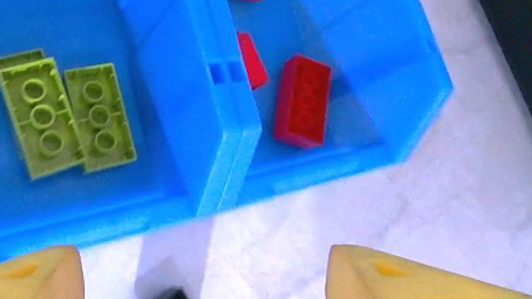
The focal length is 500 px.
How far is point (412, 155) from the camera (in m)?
0.42
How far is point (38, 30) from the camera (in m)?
0.33
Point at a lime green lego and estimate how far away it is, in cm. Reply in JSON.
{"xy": [99, 109], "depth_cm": 30.7}
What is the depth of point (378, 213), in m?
0.39
